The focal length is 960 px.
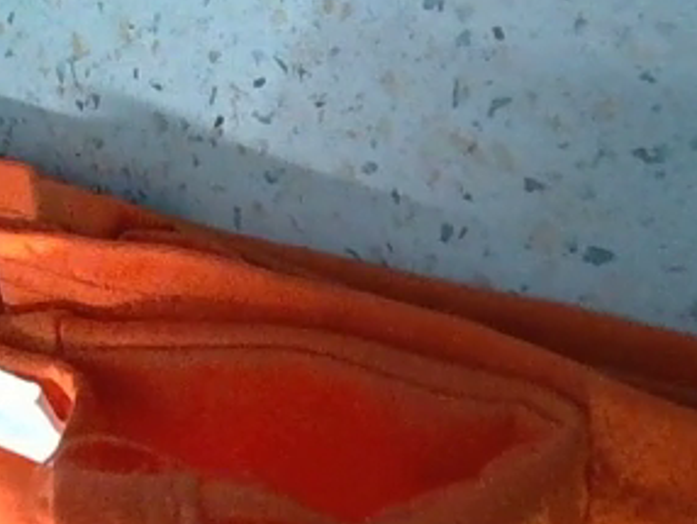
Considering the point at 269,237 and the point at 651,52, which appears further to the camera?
the point at 269,237

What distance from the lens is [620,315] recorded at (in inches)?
4.38

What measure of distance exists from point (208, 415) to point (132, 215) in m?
0.040

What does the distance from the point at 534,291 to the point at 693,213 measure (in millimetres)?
22

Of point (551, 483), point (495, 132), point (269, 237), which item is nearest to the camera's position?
point (551, 483)

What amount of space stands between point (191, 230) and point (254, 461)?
0.041 m

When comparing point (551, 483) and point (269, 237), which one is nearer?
point (551, 483)

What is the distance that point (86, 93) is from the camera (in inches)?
6.67

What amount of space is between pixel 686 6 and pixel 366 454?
0.062 metres

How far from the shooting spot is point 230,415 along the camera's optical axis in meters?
0.130

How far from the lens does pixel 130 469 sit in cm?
12.7

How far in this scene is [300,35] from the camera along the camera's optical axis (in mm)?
137

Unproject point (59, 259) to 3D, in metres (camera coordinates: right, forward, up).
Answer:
(-0.044, 0.148, 0.000)

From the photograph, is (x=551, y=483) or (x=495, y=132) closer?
(x=551, y=483)

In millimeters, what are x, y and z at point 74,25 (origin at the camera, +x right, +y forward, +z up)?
(-46, 168, 39)

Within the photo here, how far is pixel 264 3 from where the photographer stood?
141 millimetres

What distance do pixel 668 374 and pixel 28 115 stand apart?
128 mm

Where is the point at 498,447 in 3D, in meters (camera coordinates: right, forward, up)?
(0.017, 0.107, -0.021)

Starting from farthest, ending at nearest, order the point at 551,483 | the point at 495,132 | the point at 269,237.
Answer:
1. the point at 269,237
2. the point at 495,132
3. the point at 551,483

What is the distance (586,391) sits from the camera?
0.102 meters

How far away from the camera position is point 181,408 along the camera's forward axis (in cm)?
13.5

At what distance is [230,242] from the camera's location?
148 millimetres
